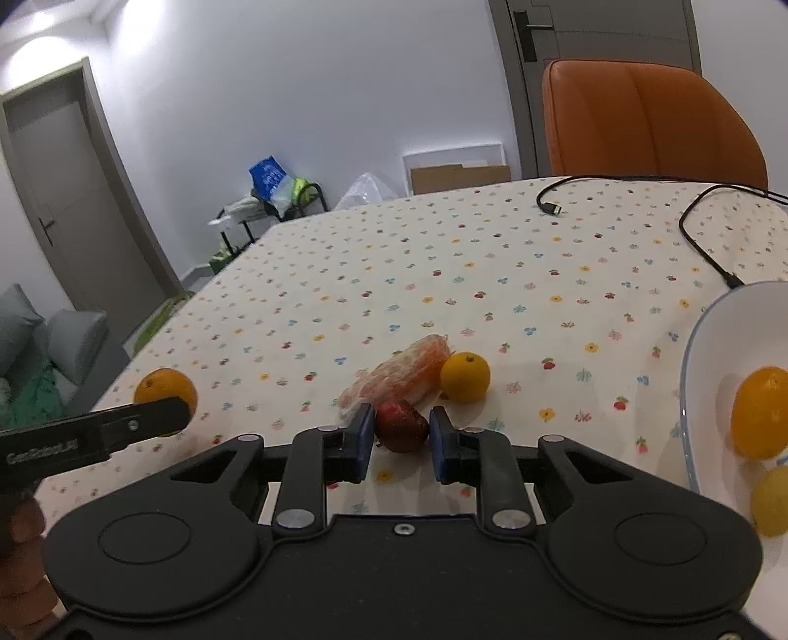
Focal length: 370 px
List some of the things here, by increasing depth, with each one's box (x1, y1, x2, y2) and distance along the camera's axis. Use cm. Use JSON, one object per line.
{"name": "yellow fruit", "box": [440, 352, 491, 404], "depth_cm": 17.0}
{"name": "yellow fruit", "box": [133, 368, 197, 416], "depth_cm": 17.3}
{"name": "clear plastic bag", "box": [338, 334, 451, 420], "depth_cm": 17.6}
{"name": "brown leather chair", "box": [543, 60, 768, 188], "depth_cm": 40.9}
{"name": "clear plastic bag", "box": [334, 172, 398, 210], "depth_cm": 150.9}
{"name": "cardboard box", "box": [411, 164, 511, 194], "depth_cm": 153.1}
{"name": "blue plastic bag", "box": [249, 157, 295, 214], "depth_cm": 164.0}

